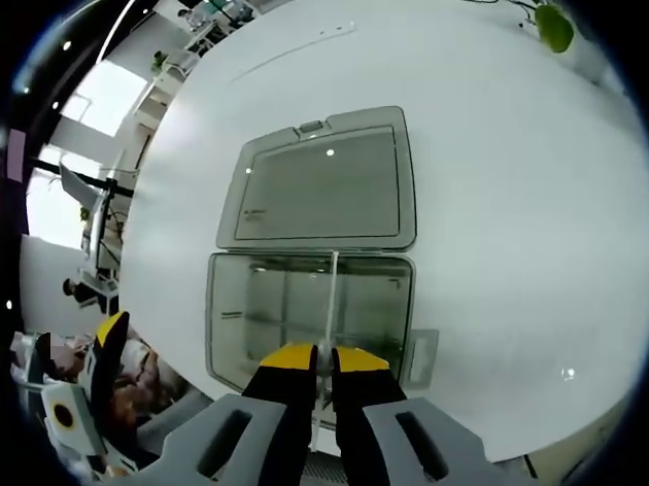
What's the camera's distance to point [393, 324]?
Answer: 14.4 centimeters.
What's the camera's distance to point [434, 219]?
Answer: 14.7 centimeters.
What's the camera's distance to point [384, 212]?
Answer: 13.0 centimeters.
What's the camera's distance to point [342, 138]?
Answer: 16.2 centimeters.
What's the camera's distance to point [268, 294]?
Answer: 19.3 centimeters.
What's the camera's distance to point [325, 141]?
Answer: 16.9 centimeters.
